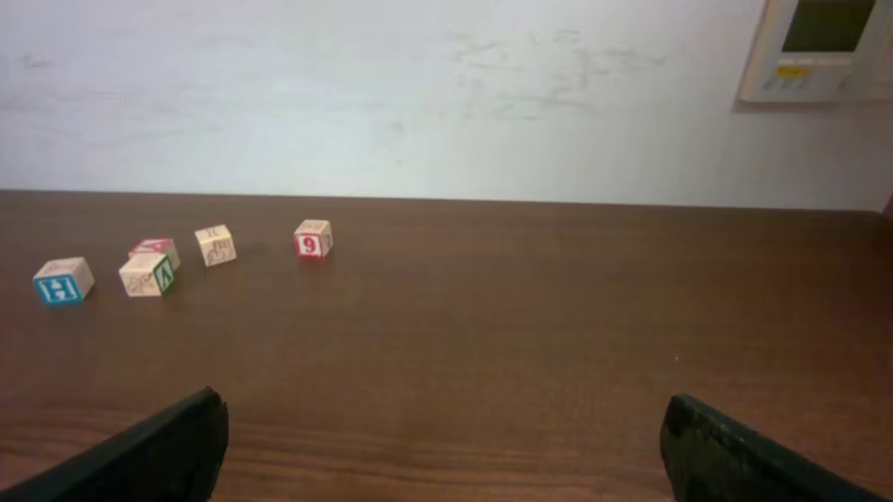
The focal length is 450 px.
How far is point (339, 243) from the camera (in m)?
0.518
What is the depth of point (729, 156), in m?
0.584
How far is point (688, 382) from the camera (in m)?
0.335
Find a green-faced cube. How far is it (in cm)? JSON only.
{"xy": [147, 272], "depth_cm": 40.9}
